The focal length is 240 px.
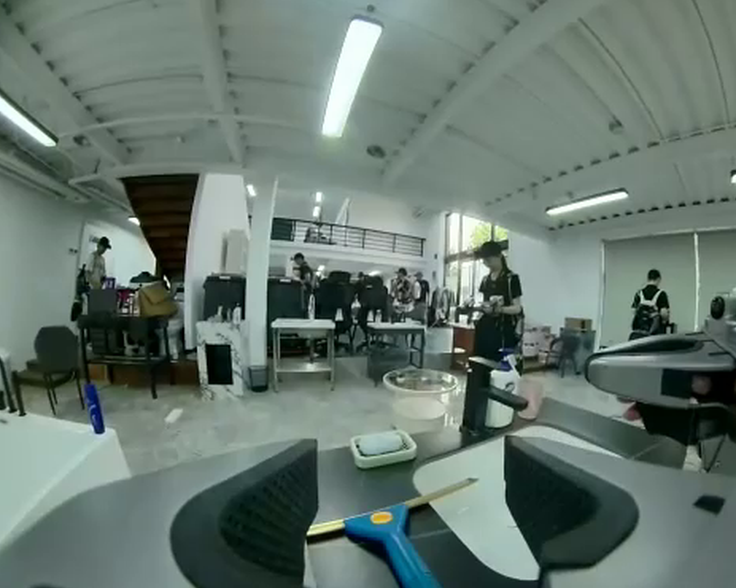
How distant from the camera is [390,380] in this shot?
192.5 centimetres

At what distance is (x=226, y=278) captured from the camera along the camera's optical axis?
317.6 cm

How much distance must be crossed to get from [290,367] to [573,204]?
4541 mm

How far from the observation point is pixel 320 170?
3.314 metres

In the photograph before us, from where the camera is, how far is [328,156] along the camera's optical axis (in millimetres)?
3176

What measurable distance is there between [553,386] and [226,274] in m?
5.161

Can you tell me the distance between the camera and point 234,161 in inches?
116.65

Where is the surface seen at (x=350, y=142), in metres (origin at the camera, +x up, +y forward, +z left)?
(1.883, 2.826, 0.268)

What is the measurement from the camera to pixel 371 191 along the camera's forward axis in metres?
3.556

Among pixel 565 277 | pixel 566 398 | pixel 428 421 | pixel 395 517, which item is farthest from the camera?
pixel 565 277

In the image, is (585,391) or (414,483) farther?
(585,391)

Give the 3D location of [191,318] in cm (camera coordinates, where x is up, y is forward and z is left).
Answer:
(-27.5, 303.3, 242.2)

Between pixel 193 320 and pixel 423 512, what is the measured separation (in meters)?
3.754

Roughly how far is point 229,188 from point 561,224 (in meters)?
6.608

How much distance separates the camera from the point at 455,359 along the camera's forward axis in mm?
3857

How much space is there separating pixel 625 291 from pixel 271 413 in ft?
20.019

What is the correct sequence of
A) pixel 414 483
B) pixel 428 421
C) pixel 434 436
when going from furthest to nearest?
pixel 428 421 > pixel 434 436 > pixel 414 483

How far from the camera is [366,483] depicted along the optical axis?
35.2cm

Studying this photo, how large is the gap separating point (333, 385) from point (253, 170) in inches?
117.88

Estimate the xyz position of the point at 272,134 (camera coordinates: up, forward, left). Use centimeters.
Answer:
(193.3, 268.7, 120.2)

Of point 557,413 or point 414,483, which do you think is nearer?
point 414,483

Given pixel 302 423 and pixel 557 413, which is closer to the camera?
pixel 557 413

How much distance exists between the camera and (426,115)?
2183mm
